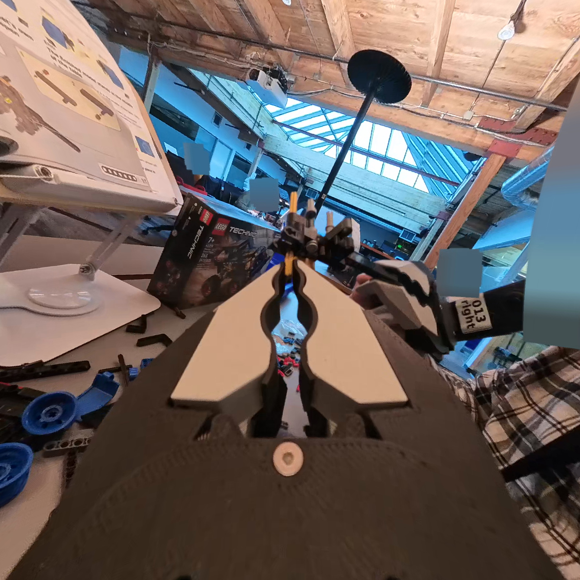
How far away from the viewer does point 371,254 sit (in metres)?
2.92

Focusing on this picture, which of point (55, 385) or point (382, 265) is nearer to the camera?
point (382, 265)

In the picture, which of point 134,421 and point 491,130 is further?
point 491,130

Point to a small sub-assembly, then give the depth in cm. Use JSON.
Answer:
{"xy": [309, 233], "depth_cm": 14.9}

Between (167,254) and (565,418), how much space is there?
552 mm

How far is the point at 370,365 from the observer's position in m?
0.07

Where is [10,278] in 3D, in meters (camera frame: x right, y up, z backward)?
(-0.368, 0.015, -0.320)

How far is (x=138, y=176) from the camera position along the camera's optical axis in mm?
323

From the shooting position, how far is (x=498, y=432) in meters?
0.30

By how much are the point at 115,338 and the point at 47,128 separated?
0.747 ft

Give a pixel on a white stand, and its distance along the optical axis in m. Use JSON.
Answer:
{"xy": [62, 298], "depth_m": 0.322}

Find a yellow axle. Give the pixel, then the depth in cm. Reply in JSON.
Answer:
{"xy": [293, 201], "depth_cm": 16.3}

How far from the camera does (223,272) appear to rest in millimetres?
483

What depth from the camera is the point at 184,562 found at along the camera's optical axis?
1.47 inches

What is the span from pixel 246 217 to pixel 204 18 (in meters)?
5.71

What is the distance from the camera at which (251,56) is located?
4.52 m

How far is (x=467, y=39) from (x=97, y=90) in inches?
162.10

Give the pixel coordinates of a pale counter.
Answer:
[194, 316]

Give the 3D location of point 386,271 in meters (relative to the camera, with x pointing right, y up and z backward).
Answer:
(0.075, 0.015, -0.191)

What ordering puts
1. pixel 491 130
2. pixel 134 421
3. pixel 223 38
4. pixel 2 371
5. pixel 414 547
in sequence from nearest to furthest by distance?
pixel 414 547, pixel 134 421, pixel 2 371, pixel 491 130, pixel 223 38

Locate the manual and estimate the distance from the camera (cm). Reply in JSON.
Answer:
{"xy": [72, 94], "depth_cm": 26.2}

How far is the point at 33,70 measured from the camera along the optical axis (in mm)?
225
